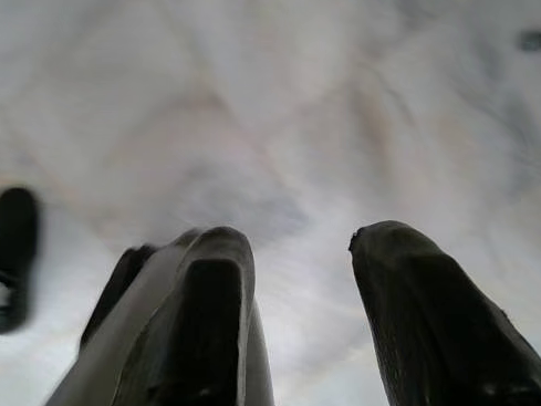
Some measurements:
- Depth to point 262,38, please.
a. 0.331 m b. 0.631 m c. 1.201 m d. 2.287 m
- b
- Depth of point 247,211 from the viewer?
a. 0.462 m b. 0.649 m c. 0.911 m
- b
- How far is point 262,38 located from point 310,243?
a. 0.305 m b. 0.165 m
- a
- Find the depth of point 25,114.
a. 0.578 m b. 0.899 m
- a
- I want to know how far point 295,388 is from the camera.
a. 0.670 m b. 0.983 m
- a
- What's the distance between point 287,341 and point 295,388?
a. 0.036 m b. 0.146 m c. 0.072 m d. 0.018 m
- c
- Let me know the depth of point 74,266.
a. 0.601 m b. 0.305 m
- a
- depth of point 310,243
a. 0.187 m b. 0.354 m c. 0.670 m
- c
